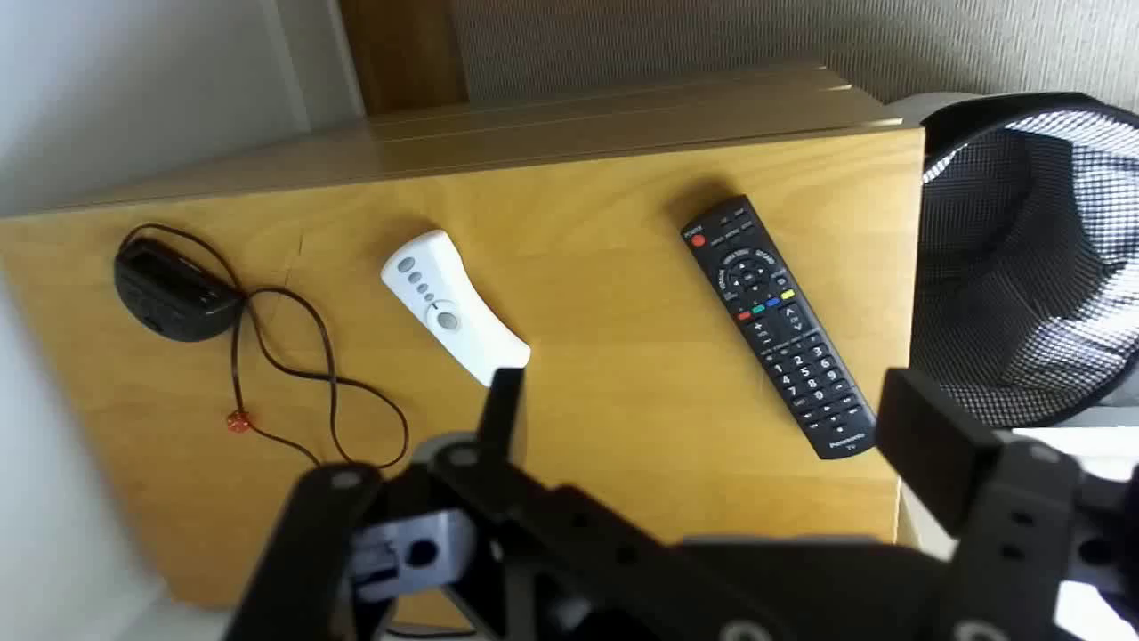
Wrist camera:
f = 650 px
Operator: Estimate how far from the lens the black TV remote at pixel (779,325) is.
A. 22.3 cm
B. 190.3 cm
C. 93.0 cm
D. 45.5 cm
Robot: D. 45.5 cm
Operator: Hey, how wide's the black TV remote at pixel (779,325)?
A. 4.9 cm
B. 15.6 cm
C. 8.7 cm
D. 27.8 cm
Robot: A. 4.9 cm
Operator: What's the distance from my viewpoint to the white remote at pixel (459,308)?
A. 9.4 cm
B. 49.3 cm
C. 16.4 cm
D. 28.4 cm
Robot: B. 49.3 cm
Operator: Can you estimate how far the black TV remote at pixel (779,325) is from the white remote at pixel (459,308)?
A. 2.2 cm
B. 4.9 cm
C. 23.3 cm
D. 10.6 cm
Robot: C. 23.3 cm
